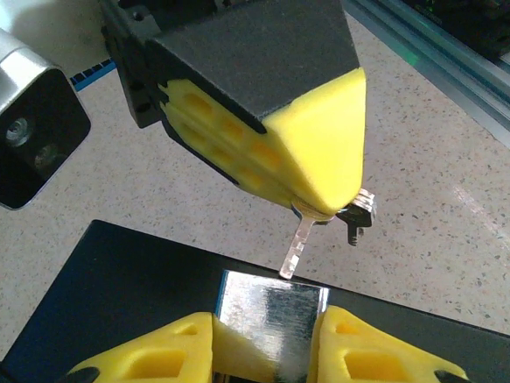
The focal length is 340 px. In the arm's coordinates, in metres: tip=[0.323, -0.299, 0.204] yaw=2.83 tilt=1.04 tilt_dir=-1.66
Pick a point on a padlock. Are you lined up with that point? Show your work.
Padlock: pixel (273, 315)
Where the gripper would land if it went straight down: (264, 335)
Error right in the picture ≈ 0.005 m
Error up in the picture ≈ 0.003 m
Picture right, in the arm's axes = (cos(yaw), sin(yaw)) = (cos(2.83), sin(2.83)) = (-0.952, 0.307)
Picture up, in the arm's axes = (-sin(yaw), cos(yaw)) = (-0.307, -0.952)
Move = error right × picture right + error up × picture up = 0.005 × (-0.952, 0.307) + 0.003 × (-0.307, -0.952) = (-0.006, -0.001) m
Goal = tip + move = (0.323, -0.299) + (-0.006, -0.001) = (0.317, -0.300) m
Distance to move = √((-0.006)² + (-0.001)²) = 0.006 m
Lined up (within 0.02 m)? 0.006 < 0.02, so yes
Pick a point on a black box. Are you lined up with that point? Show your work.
Black box: pixel (111, 280)
Where the gripper would land if it went straight down: (264, 335)
Error right in the picture ≈ -0.070 m
Error up in the picture ≈ 0.026 m
Picture right, in the arm's axes = (cos(yaw), sin(yaw)) = (cos(2.83), sin(2.83)) = (-0.952, 0.307)
Picture up, in the arm's axes = (-sin(yaw), cos(yaw)) = (-0.307, -0.952)
Move = error right × picture right + error up × picture up = -0.070 × (-0.952, 0.307) + 0.026 × (-0.307, -0.952) = (0.059, -0.046) m
Goal = tip + move = (0.323, -0.299) + (0.059, -0.046) = (0.382, -0.345) m
Distance to move = √(0.059² + (-0.046)²) = 0.075 m
Lined up (within 0.02 m)? 0.075 ≥ 0.02, so no
